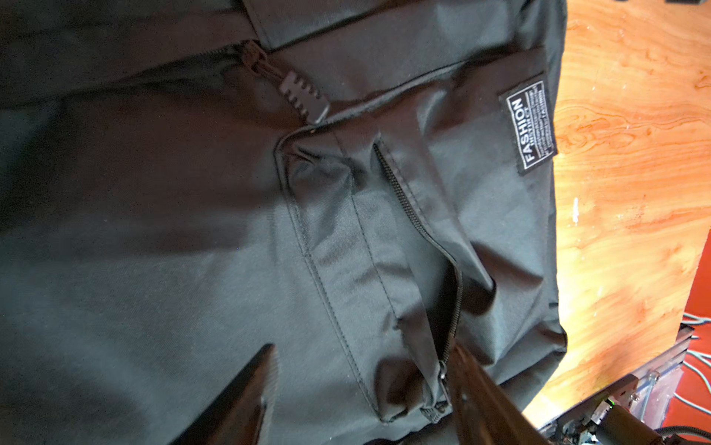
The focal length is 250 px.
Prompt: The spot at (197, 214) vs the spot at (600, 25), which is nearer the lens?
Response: The spot at (197, 214).

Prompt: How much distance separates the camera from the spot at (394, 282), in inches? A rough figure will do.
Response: 6in.

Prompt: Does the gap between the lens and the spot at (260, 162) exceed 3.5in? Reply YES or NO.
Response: YES.

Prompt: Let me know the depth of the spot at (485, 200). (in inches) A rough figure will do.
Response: 7in.

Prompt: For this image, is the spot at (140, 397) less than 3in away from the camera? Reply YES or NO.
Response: NO.

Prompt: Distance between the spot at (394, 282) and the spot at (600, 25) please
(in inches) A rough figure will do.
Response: 12in.

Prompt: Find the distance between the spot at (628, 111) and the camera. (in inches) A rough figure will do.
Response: 12in.

